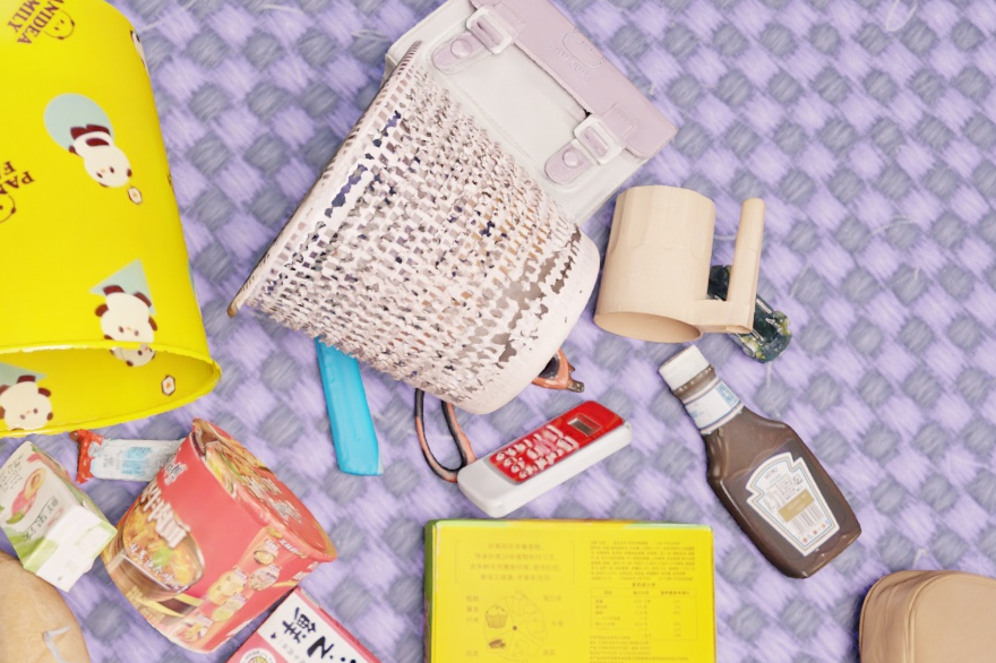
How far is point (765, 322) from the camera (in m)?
0.82
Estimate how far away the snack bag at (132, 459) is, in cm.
76.6
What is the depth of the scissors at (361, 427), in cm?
81.6
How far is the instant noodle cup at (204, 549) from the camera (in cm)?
71.9
